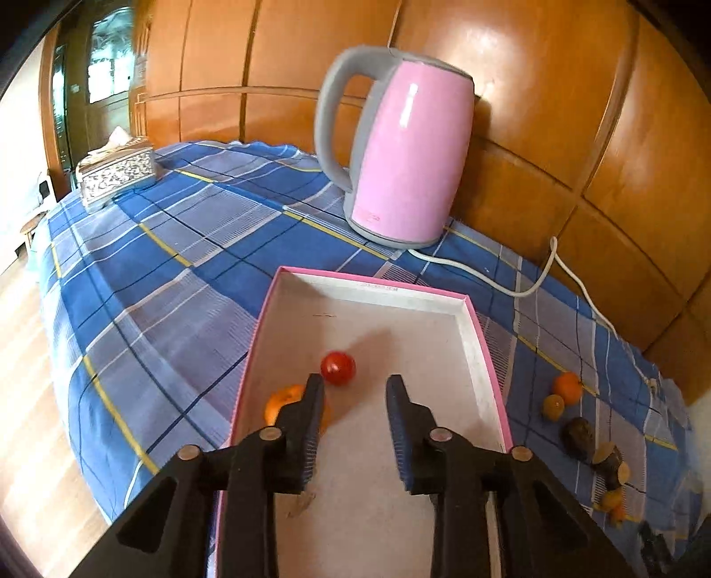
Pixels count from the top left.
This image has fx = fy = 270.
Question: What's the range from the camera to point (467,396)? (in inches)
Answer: I'd say 8.5 in.

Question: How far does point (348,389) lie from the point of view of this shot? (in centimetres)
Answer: Maybe 20.4 cm.

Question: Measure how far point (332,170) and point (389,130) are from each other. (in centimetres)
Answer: ~8.6 cm

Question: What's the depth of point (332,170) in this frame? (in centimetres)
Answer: Somewhere near 29.8 cm.

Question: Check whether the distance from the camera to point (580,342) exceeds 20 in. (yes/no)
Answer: No.

